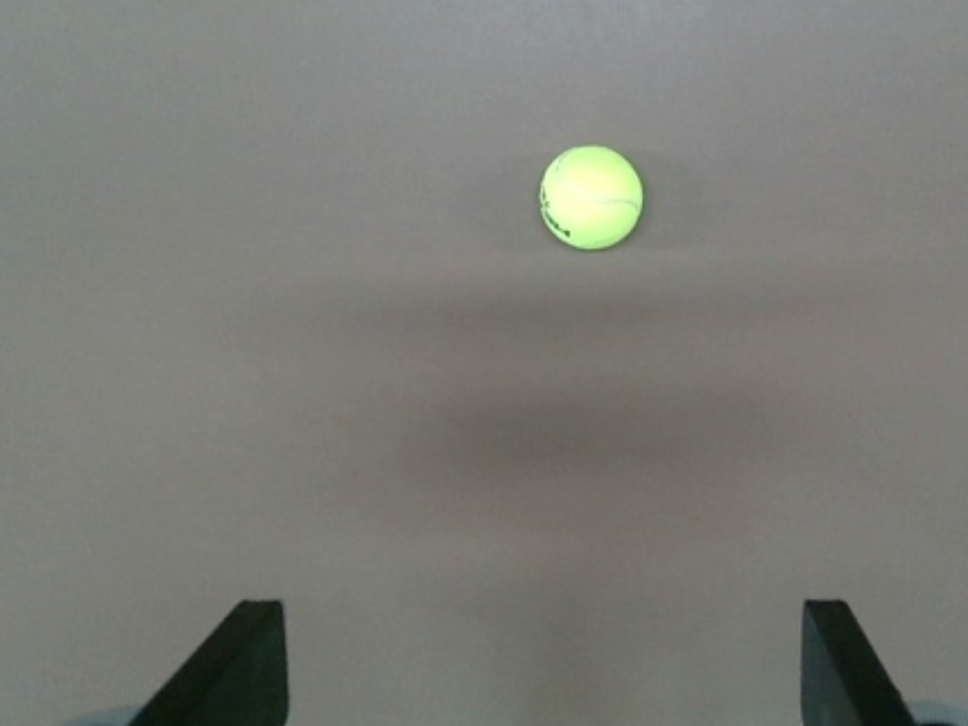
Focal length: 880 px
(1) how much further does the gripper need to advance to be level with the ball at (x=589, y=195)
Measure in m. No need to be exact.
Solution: 0.38
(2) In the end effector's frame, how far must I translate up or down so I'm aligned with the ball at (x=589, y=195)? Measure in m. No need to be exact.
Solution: 0.08 up
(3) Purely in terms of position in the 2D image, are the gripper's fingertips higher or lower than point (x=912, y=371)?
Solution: lower
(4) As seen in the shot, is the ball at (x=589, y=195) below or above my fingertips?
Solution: above
